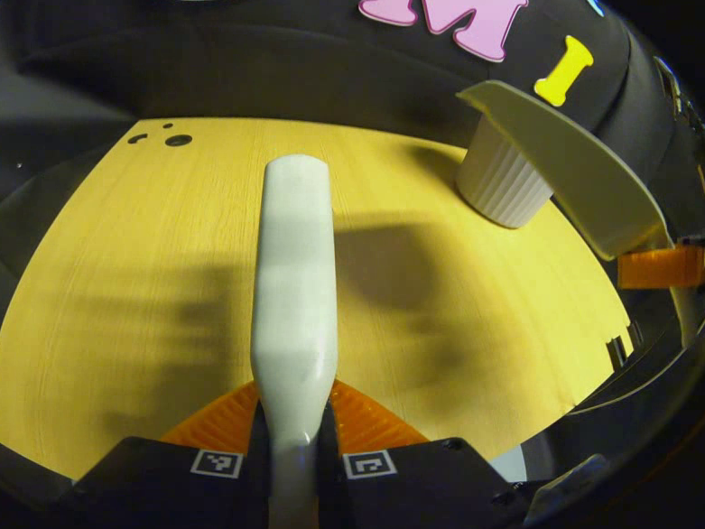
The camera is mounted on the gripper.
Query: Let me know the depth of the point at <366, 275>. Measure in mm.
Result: roughly 338 millimeters
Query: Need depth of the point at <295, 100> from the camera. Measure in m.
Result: roughly 0.53 meters
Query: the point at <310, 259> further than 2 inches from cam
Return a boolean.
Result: true
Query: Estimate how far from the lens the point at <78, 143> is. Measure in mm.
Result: roughly 376 millimeters
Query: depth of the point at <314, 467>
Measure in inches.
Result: roughly 3 inches
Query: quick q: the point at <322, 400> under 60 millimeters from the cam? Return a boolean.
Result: false
